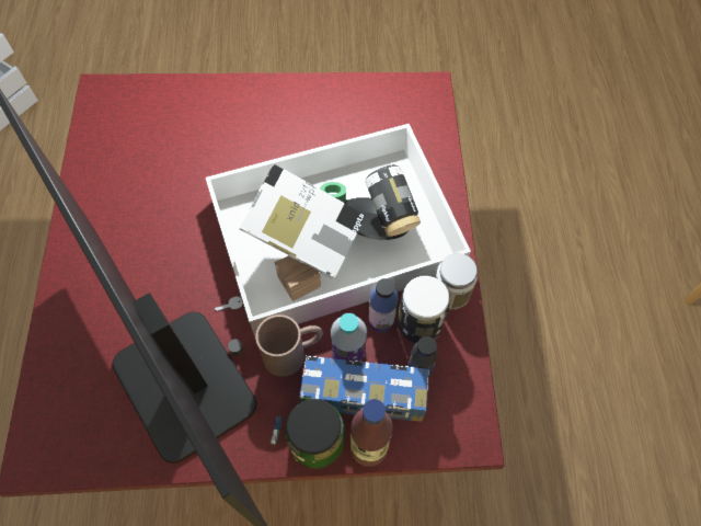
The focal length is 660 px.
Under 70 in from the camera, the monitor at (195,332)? yes
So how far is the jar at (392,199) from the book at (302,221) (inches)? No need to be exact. 6 in
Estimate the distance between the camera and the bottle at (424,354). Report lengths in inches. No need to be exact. 41 in
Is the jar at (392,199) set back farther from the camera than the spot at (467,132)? no
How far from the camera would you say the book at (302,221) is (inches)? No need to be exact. 44 in
